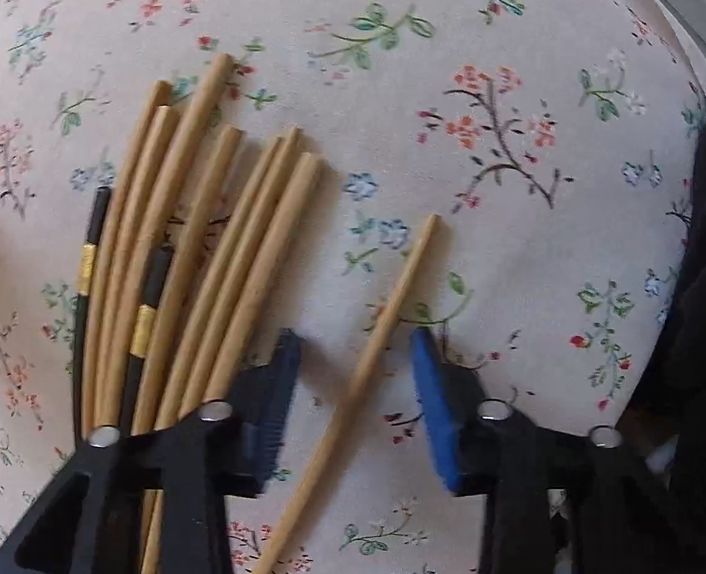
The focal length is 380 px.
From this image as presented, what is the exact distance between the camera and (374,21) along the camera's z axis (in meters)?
0.112

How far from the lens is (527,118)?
11.5 cm

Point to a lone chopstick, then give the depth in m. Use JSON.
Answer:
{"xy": [394, 312], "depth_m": 0.121}

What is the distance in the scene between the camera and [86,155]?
4.68 inches

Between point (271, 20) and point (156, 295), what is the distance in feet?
0.355

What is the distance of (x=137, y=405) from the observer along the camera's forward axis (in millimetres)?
125

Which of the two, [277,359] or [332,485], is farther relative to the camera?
[332,485]

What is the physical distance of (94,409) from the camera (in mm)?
128

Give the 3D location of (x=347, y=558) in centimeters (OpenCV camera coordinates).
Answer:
(-0.3, 12.1, 13.7)

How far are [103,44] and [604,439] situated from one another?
0.715 ft

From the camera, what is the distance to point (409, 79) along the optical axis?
11.4 cm

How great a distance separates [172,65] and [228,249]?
0.249 feet

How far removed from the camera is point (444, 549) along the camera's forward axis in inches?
5.35

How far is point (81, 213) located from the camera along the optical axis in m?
0.122

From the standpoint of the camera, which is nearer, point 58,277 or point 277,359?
point 277,359

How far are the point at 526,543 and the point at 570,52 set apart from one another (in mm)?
158

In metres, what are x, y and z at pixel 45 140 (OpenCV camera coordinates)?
(-0.138, -0.060, 0.118)
